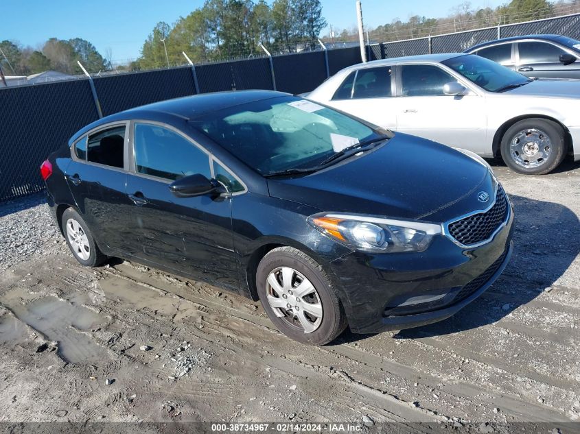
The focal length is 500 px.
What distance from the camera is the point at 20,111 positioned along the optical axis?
9.73 metres

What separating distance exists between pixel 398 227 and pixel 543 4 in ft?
136

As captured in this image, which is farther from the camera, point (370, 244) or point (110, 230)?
point (110, 230)

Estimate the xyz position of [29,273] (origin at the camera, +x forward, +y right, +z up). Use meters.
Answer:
(5.75, -2.99, -0.65)

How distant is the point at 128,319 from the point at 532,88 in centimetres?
589

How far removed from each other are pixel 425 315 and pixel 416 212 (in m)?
0.66

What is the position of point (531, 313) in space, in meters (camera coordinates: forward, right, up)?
(3.62, 1.75, -0.70)

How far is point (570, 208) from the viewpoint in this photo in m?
5.38

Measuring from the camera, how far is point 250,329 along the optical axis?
156 inches

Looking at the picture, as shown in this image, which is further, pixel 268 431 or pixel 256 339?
pixel 256 339

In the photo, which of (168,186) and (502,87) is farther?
(502,87)

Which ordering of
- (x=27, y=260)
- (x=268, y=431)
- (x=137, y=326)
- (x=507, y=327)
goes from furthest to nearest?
(x=27, y=260), (x=137, y=326), (x=507, y=327), (x=268, y=431)

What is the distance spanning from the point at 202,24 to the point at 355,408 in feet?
207

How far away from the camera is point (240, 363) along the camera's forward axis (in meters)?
3.55

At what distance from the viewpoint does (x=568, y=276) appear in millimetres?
4051

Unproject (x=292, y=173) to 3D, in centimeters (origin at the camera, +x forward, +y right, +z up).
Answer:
(366, 2, 32)

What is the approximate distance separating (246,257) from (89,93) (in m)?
9.54

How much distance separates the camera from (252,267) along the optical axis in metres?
3.68

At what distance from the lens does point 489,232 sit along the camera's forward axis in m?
3.41

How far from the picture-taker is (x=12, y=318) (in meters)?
4.70

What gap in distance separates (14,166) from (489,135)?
8502 millimetres

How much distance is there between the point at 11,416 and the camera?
332 centimetres

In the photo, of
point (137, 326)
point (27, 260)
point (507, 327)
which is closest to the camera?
point (507, 327)
